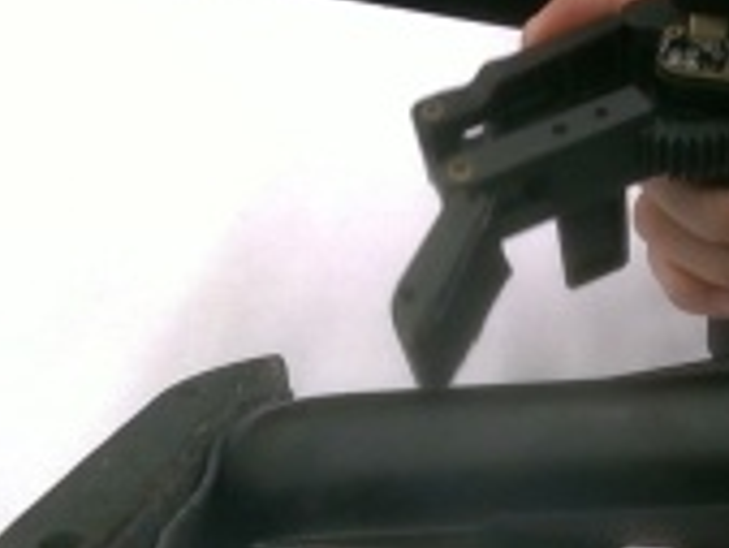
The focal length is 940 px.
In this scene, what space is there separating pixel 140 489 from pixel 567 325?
26.5 centimetres

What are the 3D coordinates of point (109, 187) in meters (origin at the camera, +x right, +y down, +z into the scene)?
(-0.092, -0.031, 0.381)

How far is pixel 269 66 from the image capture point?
464 mm

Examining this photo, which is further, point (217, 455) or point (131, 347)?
point (131, 347)

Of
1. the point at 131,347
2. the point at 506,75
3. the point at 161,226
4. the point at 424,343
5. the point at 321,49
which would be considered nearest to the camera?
the point at 424,343

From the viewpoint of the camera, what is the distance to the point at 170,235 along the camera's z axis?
0.359 m

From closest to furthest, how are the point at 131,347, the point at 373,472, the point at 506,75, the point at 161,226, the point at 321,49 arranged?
the point at 373,472
the point at 506,75
the point at 131,347
the point at 161,226
the point at 321,49

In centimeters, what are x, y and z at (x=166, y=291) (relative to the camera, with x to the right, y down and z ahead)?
(-6.4, 0.7, 33.5)

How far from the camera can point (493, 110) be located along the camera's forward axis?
0.699 ft

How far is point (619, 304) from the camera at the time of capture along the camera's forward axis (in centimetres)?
33.6

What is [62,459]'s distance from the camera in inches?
10.90

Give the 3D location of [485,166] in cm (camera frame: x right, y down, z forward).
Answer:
(2.6, -2.3, 19.8)

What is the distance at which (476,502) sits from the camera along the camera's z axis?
78 mm

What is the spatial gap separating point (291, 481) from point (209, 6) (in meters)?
0.456

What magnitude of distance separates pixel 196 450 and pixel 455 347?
0.365 ft

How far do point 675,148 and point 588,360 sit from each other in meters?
0.130

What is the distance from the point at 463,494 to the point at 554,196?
0.133 meters

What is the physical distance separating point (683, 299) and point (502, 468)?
0.606 feet

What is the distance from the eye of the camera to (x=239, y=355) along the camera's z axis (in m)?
0.311

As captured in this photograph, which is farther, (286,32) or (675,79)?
(286,32)

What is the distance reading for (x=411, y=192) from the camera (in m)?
0.389

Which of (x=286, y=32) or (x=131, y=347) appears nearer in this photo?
(x=131, y=347)

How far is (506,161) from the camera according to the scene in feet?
0.645
